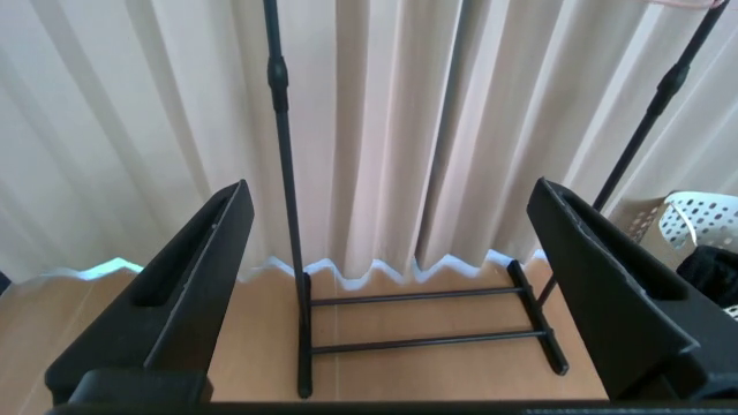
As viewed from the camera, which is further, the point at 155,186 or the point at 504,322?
the point at 504,322

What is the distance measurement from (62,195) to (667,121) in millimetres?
1694

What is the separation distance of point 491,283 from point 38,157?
1.431m

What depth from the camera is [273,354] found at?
1152 mm

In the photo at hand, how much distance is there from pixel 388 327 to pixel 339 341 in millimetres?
162

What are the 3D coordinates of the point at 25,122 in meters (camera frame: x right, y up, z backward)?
(-0.829, 0.204, -0.922)

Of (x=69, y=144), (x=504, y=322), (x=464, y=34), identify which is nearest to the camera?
(x=464, y=34)

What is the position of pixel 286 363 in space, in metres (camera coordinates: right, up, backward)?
(-0.235, -0.472, -1.131)

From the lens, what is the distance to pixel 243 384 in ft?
3.546

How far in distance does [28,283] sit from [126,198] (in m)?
0.582

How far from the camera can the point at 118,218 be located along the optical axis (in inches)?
46.56

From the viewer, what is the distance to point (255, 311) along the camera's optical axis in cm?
126.3

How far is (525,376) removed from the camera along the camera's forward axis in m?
1.115

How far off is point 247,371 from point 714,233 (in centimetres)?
163.1

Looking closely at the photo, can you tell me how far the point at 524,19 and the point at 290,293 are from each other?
1062 millimetres

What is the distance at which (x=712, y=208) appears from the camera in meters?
1.277

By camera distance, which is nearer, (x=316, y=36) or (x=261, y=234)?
(x=316, y=36)

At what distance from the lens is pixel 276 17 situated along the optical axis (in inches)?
22.35

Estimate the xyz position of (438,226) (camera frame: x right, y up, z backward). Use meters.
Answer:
(0.237, -0.064, -1.217)

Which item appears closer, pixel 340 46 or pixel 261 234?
pixel 340 46

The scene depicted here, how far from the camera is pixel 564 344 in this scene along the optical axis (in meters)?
1.194

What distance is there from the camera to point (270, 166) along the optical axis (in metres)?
1.077

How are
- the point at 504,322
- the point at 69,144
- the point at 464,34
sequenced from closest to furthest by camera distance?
the point at 464,34 → the point at 69,144 → the point at 504,322
